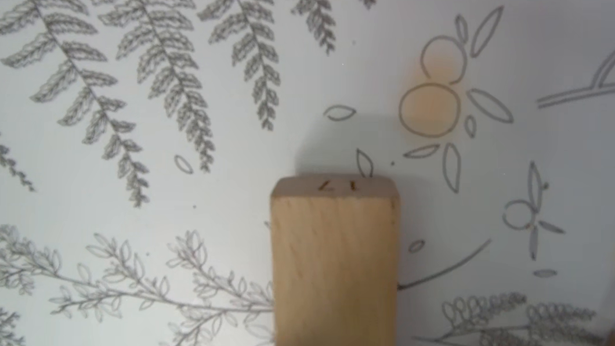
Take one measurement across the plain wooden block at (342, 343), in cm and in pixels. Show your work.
Actual size: about 2.5 cm
Edge pixels: (275, 343), (394, 343)
Size in pixels = 394 - 275 = 119 px
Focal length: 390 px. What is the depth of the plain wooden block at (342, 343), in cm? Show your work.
Distance from the camera = focal length * actual size / size in pixels = 390 * 2.5 / 119 = 8.2 cm
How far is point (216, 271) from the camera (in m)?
0.101
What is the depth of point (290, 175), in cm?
9.4
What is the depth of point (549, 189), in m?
0.089
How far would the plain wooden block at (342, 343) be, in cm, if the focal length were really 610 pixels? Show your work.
Distance from the camera = focal length * actual size / size in pixels = 610 * 2.5 / 119 = 12.8 cm
